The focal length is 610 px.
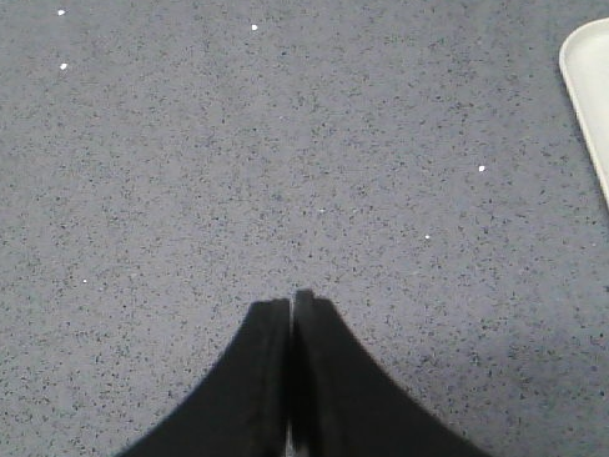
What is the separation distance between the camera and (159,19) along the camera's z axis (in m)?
0.57

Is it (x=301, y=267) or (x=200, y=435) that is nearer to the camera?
(x=200, y=435)

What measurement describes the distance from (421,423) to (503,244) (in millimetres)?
336

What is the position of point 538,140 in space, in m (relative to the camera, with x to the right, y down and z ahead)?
(0.159, -0.060, 0.420)

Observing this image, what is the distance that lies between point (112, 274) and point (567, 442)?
31.6 cm

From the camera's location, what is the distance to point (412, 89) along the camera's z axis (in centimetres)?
46.5

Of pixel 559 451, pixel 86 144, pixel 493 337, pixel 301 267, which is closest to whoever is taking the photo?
pixel 559 451

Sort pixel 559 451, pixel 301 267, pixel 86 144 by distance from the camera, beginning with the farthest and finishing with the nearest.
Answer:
pixel 86 144, pixel 301 267, pixel 559 451

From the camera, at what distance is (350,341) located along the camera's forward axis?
0.337 ft

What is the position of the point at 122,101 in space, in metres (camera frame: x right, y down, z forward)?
(-0.160, -0.112, 0.533)

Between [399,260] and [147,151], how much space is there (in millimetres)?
230

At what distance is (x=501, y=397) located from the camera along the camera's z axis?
14.00 inches

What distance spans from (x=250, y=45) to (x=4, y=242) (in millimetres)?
261

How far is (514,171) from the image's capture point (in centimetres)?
41.5

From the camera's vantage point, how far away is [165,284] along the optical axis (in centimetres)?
44.0

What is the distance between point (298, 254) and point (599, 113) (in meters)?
0.22

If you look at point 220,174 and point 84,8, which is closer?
point 220,174

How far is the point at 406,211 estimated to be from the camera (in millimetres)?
421

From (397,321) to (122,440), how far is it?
190mm

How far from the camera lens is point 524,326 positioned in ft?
1.21

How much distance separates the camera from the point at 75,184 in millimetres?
503

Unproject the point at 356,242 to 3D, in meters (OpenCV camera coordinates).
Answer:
(0.035, 0.010, 0.419)
